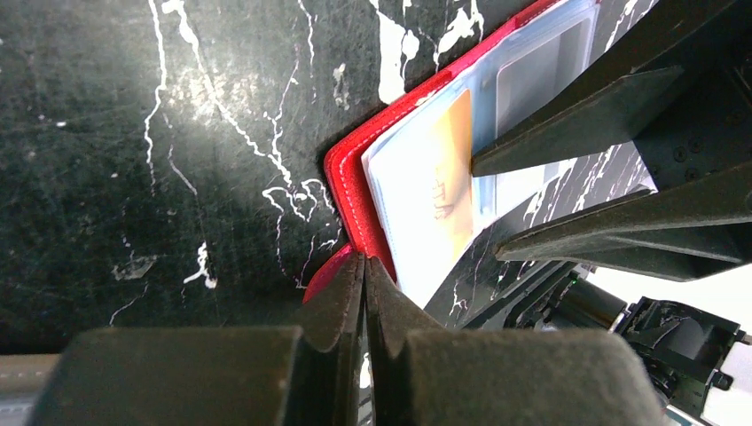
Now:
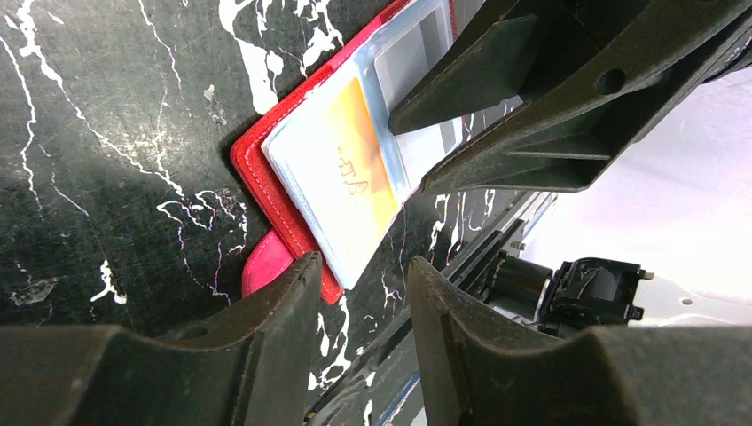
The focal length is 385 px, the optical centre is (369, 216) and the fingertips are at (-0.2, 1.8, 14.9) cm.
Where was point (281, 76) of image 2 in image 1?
[413, 61]
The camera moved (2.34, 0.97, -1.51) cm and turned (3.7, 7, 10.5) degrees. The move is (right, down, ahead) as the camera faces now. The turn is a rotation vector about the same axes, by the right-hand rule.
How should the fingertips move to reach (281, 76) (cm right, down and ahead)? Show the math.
In image 1: (413, 61)
Lens distortion: small
With the camera's turn undone = (413, 61) rotated by (-3.7, -7, -10.5) degrees = (340, 88)
Parallax in x = 340 - 281 = 59 px
Pixels from centre = 340 - 369 = -29 px
Depth = (focal length · move right - pixels from centre · move ahead) / parallax = (385 · 2.34 - (-29) · (-1.51)) / 59 = (900.9 - 43.79) / 59 = 857.11 / 59 = 14.5 cm
Right of the camera = (x - centre x) · depth / focal length = (281 - 369) · 14.5 / 385 = -3.3 cm
Down from the camera = (y - centre y) · depth / focal length = (76 - 216) · 14.5 / 385 = -5.3 cm
From the fingertips = (right, down, depth) - fingertips = (-3.3, -5.3, 14.5) - (-0.2, 1.8, 14.9) = (-3.1, -7.1, -0.4) cm
Is that point where the fingertips would close? no
